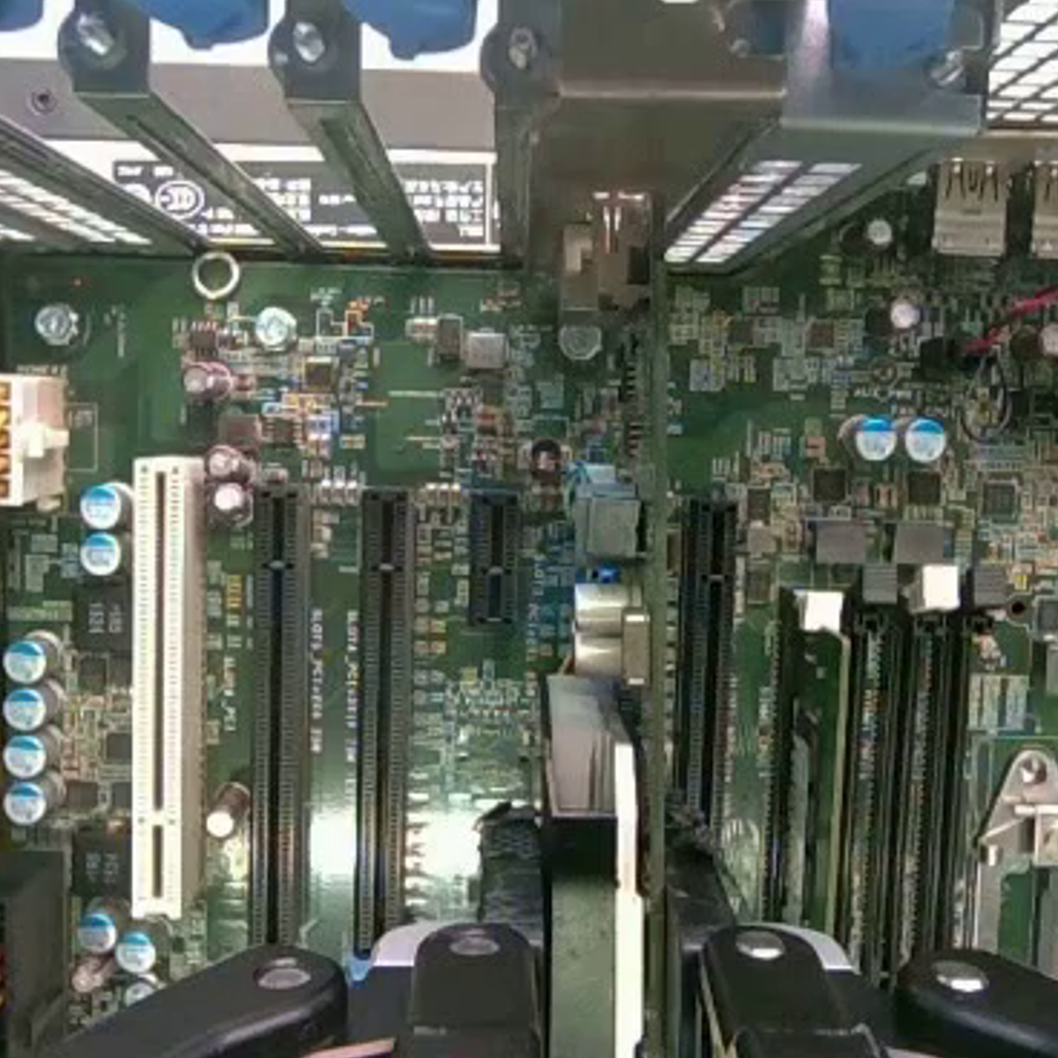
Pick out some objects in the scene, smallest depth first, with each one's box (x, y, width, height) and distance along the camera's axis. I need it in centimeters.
1. white pci slot: [132, 457, 72, 463]; 20.8 cm
2. blue and silver capacitor: [78, 480, 54, 52]; 21.1 cm
3. blue and silver capacitor: [80, 532, 49, 46]; 21.2 cm
4. blue and silver capacitor: [3, 630, 60, 54]; 21.3 cm
5. blue and silver capacitor: [3, 678, 60, 55]; 21.3 cm
6. blue and silver capacitor: [3, 770, 63, 58]; 21.4 cm
7. blue and silver capacitor: [3, 727, 60, 52]; 21.4 cm
8. black pcie slot: [469, 492, 54, 132]; 21.7 cm
9. black pcie slot: [250, 486, 60, 457]; 21.7 cm
10. black pcie slot: [676, 500, 63, 325]; 21.7 cm
11. black pcie slot: [354, 489, 60, 460]; 21.9 cm

